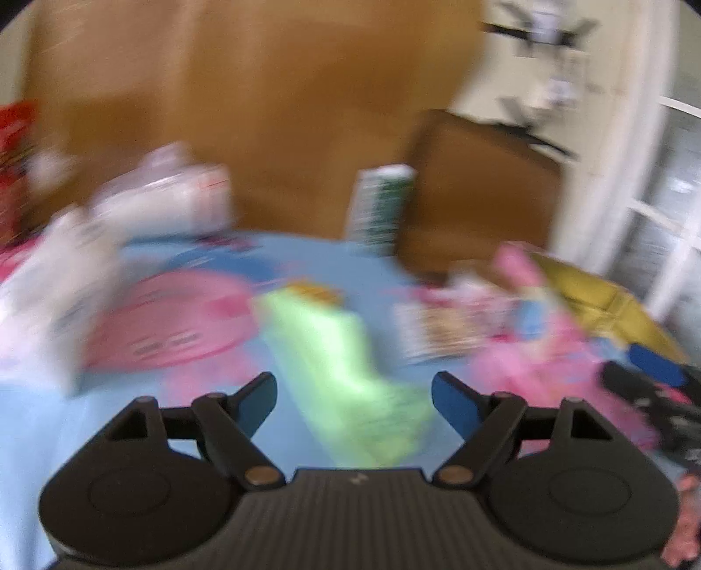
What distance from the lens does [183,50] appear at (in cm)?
30.3

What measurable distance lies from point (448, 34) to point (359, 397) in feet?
1.605

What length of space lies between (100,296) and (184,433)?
0.569ft

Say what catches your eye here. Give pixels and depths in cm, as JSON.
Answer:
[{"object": "gold tin box", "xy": [600, 298], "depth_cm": 47.4}, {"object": "green-white carton", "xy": [379, 206], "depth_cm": 43.7}, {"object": "printed packet", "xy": [442, 329], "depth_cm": 29.2}, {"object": "pink round plate", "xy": [166, 320], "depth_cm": 23.7}, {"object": "light green soft cloth", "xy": [346, 372], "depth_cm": 22.0}]

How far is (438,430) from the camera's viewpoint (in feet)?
0.714

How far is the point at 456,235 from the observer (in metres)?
0.538

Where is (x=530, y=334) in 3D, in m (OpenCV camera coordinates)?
(0.191, 0.038, 0.328)

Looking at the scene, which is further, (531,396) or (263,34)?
(263,34)

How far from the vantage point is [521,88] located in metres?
0.427

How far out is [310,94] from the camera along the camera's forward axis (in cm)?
38.7

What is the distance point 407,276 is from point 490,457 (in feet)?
1.213

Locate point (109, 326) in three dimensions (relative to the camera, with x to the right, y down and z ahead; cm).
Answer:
(-20.2, 2.1, 20.8)

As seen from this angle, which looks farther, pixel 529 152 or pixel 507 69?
pixel 529 152

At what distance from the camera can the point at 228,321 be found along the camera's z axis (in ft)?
0.846

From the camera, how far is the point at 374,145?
0.454 meters

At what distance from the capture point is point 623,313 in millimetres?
461

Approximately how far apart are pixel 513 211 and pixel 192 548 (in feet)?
2.029

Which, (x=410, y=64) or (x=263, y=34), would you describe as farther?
(x=410, y=64)
